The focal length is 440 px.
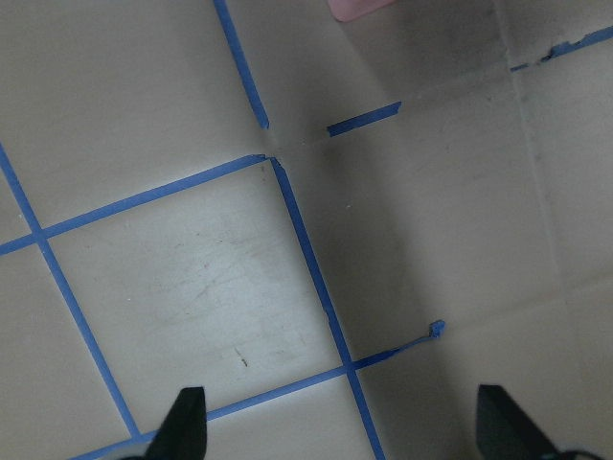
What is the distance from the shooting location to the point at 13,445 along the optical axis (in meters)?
0.47

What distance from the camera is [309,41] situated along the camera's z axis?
40.5cm

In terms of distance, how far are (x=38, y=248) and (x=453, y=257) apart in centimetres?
41.1

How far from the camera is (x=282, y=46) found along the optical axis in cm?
40.5

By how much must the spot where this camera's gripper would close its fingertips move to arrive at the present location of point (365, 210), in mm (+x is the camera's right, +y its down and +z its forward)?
(43, -79, 279)

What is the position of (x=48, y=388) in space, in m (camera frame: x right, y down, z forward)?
(-0.271, 0.163, 0.460)

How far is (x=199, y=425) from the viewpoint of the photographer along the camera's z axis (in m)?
0.14

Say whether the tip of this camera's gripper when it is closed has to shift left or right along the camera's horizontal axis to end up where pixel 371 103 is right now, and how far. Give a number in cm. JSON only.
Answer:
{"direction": "right", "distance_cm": 4.6}

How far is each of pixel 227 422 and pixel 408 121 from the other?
14.33 inches

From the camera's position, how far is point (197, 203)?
43.0cm

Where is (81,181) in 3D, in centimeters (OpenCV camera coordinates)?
(-21.5, -4.8, 42.0)

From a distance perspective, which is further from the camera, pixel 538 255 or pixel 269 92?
pixel 538 255

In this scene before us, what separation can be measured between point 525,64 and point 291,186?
249 millimetres

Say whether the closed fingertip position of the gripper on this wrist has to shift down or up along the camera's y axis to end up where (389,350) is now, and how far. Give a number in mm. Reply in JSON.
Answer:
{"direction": "down", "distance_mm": 68}

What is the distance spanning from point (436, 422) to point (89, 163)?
17.65 inches

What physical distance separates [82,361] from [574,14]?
0.59m

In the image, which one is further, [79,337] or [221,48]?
[79,337]

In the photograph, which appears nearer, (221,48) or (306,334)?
(221,48)

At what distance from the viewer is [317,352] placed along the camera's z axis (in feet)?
1.53

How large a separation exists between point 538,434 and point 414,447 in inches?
16.93

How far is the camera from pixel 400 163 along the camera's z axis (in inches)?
16.99

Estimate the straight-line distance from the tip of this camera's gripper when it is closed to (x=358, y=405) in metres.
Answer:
0.35

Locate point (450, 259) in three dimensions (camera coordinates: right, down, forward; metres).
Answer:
(0.144, 0.028, 0.453)

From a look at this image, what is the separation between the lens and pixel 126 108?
40.9 centimetres

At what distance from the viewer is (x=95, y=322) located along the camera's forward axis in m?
0.45
